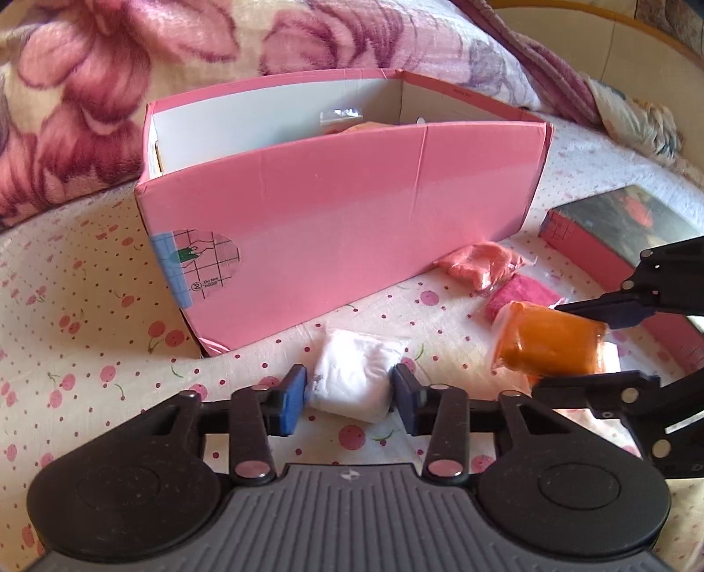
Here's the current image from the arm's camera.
Input: What distance separates the point at x=387, y=25 from the soft white packet at x=354, y=380?
A) 105 centimetres
B) 231 centimetres
C) 48 centimetres
Output: C) 48 centimetres
Input: nearer the camera? the point at x=296, y=491 or the soft white packet at x=354, y=380
A) the point at x=296, y=491
B) the soft white packet at x=354, y=380
Output: A) the point at x=296, y=491
Input: What's the z-distance of the point at x=268, y=345 from the camera?
A) 26 centimetres
B) 18 centimetres
Output: B) 18 centimetres
Input: Estimate the camera's range to the point at x=380, y=444.
A) 14 centimetres
B) 8 centimetres
Output: A) 14 centimetres
Input: Give the depth of the point at x=524, y=379 relative to the camera.
A) 29 centimetres
B) 5 centimetres
C) 16 centimetres
D) 9 centimetres
Output: C) 16 centimetres
